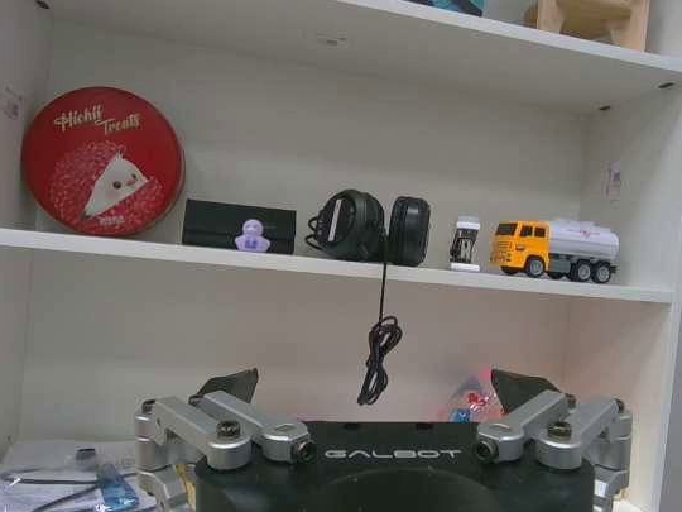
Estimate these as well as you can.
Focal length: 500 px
the round red tin @ (x=102, y=161) range from camera: 72.1 cm
point (x=342, y=65) observed depth: 82.5 cm
farther one between point (x=676, y=450) and point (x=82, y=15): point (x=676, y=450)
more remote of point (x=104, y=290) and point (x=344, y=207): point (x=104, y=290)
